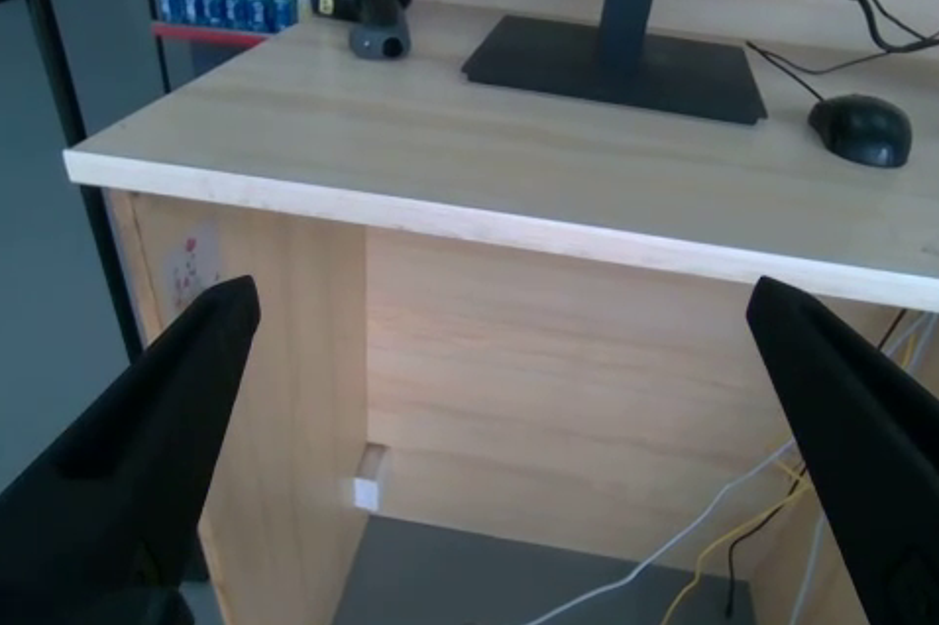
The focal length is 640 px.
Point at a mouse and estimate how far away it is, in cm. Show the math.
Pixel: (861, 124)
Opposite edges: (809, 116), (910, 141)
Span in pixels = sqrt((910 - 809)^2 + (141 - 116)^2) = 104 px
Real span: about 6.8 cm
Depth = focal length * real span / span in pixels = 640 * 6.8 / 104 = 41.8 cm
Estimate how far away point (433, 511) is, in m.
1.210
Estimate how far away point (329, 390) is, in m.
0.825
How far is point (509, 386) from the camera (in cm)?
98.3
